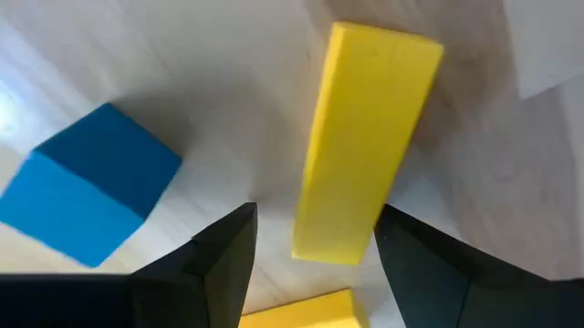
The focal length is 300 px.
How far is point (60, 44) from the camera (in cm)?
8.0
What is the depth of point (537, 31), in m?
0.07
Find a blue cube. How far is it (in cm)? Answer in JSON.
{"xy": [87, 186], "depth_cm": 7.1}
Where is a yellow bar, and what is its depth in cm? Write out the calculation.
Pixel: (366, 137)
Edges: (310, 137), (403, 156)
Apparent span = √((403 − 310)² + (156 − 137)²) = 95 px
Actual span ≈ 2.6 cm
Distance from the camera = focal length × actual span / apparent span = 300 × 2.6 / 95 = 8.2 cm
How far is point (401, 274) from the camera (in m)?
0.09
